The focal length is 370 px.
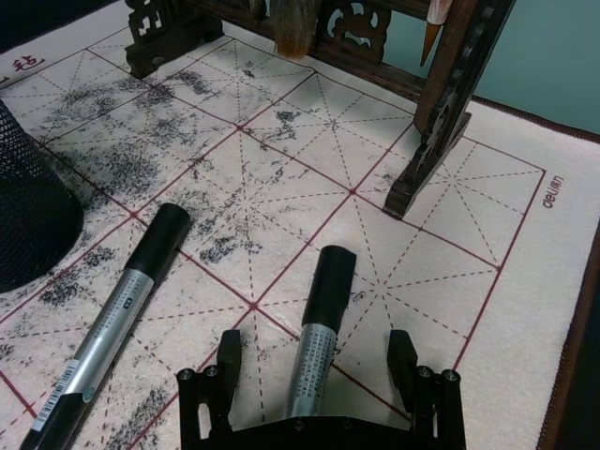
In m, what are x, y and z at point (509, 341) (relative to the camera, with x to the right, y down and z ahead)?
(0.109, 0.060, 0.188)

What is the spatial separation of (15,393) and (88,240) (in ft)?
0.284

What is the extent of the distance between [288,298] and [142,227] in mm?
103

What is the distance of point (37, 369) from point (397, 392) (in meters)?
0.175

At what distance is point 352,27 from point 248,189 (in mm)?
119

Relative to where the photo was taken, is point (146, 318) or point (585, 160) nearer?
point (146, 318)

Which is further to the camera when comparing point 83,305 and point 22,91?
point 22,91

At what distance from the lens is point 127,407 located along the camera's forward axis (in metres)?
0.170

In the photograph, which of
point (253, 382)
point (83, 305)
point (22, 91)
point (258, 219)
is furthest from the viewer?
point (22, 91)

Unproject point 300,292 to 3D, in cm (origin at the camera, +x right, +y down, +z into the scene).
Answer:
(0.2, 3.8, 20.5)

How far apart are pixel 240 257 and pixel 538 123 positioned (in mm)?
251

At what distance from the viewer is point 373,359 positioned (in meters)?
0.184

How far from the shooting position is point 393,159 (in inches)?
10.45

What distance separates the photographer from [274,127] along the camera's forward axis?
11.17 inches

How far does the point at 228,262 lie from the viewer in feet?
0.708

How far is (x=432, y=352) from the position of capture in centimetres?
18.6

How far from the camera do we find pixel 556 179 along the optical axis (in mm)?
254

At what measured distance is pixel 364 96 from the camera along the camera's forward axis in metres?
0.309

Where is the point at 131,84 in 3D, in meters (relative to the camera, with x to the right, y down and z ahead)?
(-0.144, -0.122, 0.317)

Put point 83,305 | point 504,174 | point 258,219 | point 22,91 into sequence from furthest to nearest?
point 22,91 > point 504,174 > point 258,219 > point 83,305

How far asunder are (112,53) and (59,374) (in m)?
0.295

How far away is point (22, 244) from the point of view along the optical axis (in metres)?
0.192

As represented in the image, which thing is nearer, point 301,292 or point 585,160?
point 301,292
